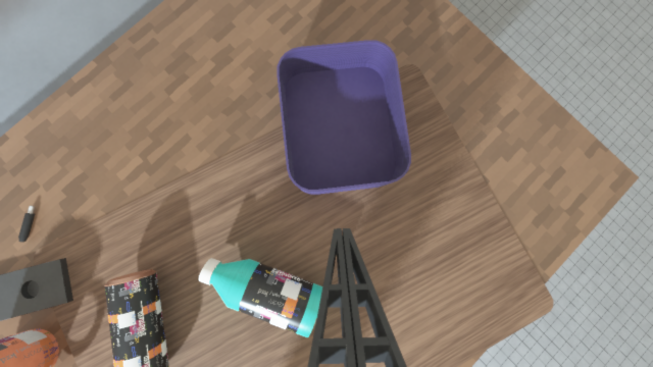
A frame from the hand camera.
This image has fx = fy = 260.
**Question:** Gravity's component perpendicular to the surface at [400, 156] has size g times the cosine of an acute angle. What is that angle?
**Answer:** 90°.

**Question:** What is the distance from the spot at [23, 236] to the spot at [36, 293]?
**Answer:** 8.0 cm.

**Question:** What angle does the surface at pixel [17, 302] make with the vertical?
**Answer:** 90°.

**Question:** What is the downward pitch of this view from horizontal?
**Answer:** 85°.

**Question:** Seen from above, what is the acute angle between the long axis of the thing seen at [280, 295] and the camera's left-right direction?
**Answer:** 21°.

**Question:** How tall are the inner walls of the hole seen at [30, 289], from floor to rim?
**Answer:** 0.8 cm.

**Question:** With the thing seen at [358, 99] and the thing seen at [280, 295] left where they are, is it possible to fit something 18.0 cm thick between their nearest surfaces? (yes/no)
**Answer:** No.

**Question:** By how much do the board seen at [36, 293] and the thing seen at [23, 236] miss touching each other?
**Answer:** 3.6 cm.

